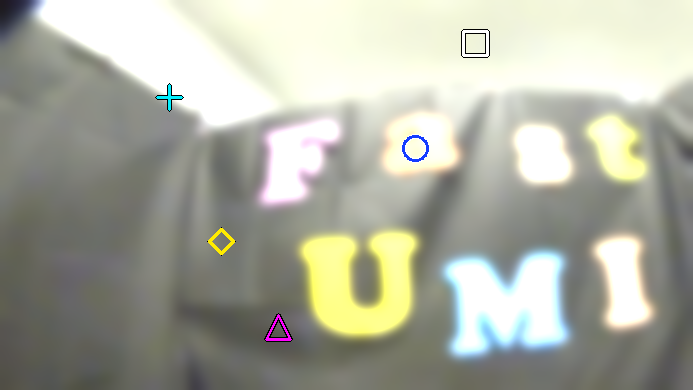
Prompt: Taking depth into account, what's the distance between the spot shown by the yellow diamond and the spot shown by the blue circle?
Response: roughly 0.81 m

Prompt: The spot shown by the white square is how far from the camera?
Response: roughly 2.46 m

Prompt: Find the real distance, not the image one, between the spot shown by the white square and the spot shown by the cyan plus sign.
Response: roughly 2.36 m

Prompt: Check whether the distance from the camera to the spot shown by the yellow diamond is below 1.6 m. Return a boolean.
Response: true

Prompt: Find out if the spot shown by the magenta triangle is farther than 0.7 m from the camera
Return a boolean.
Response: true

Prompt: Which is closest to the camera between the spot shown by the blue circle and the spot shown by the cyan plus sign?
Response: the spot shown by the blue circle

